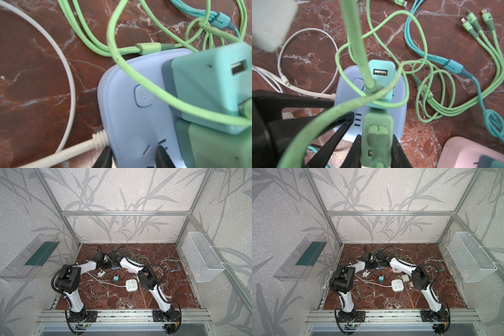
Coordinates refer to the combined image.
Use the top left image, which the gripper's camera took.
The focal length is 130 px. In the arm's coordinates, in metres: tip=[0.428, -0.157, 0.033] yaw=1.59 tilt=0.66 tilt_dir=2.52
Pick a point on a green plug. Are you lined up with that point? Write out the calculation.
Green plug: pixel (224, 154)
Going straight down, the gripper lands at: (132, 154)
Error right in the picture ≈ 0.034 m
Error up in the picture ≈ 0.011 m
Picture right, in the arm's axes = (cos(yaw), sin(yaw)) = (cos(1.59), sin(1.59)) = (-0.019, 1.000)
Picture up, in the arm's axes = (-sin(yaw), cos(yaw)) = (-1.000, -0.019)
Move = error right * picture right + error up * picture up = 0.034 * (-0.019, 1.000) + 0.011 * (-1.000, -0.019) = (-0.012, 0.034) m
Target = tip + move = (0.428, -0.157) + (-0.012, 0.034) = (0.416, -0.123) m
Distance to move = sqrt((-0.012)^2 + 0.034^2) = 0.036 m
Lined up (within 0.02 m)? 0.036 >= 0.02, so no
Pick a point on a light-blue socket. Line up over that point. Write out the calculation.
Light-blue socket: pixel (125, 109)
Going straight down, the gripper lands at: (132, 154)
Error right in the picture ≈ -0.007 m
Error up in the picture ≈ 0.032 m
Picture right, in the arm's axes = (cos(yaw), sin(yaw)) = (cos(1.59), sin(1.59)) = (-0.019, 1.000)
Picture up, in the arm's axes = (-sin(yaw), cos(yaw)) = (-1.000, -0.019)
Move = error right * picture right + error up * picture up = -0.007 * (-0.019, 1.000) + 0.032 * (-1.000, -0.019) = (-0.032, -0.008) m
Target = tip + move = (0.428, -0.157) + (-0.032, -0.008) = (0.396, -0.165) m
Distance to move = sqrt((-0.032)^2 + (-0.008)^2) = 0.033 m
Lined up already (within 0.02 m)? 0.033 >= 0.02, so no
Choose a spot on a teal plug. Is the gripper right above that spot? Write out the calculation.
Teal plug: pixel (212, 81)
Going straight down, the gripper lands at: (132, 154)
Error right in the picture ≈ 0.025 m
Error up in the picture ≈ 0.049 m
Picture right, in the arm's axes = (cos(yaw), sin(yaw)) = (cos(1.59), sin(1.59)) = (-0.019, 1.000)
Picture up, in the arm's axes = (-sin(yaw), cos(yaw)) = (-1.000, -0.019)
Move = error right * picture right + error up * picture up = 0.025 * (-0.019, 1.000) + 0.049 * (-1.000, -0.019) = (-0.049, 0.024) m
Target = tip + move = (0.428, -0.157) + (-0.049, 0.024) = (0.379, -0.133) m
Distance to move = sqrt((-0.049)^2 + 0.024^2) = 0.055 m
Lined up (within 0.02 m)? 0.055 >= 0.02, so no
